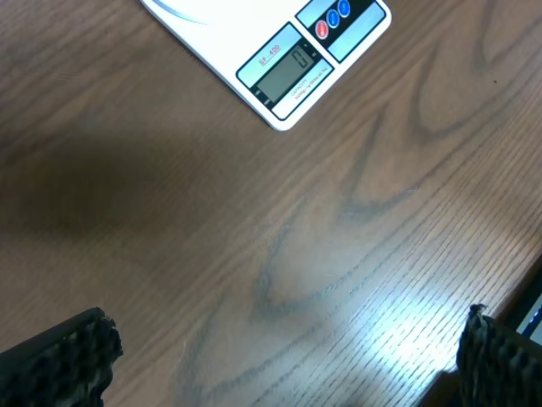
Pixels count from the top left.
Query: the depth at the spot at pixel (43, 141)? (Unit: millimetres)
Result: around 305 mm
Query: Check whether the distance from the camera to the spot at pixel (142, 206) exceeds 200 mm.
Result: yes
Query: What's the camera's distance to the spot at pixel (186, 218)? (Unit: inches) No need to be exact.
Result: around 12 in
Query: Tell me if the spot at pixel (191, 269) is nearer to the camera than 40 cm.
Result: yes
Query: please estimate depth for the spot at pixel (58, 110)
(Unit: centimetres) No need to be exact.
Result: around 31 cm
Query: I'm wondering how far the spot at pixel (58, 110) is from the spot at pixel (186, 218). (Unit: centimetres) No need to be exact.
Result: around 14 cm
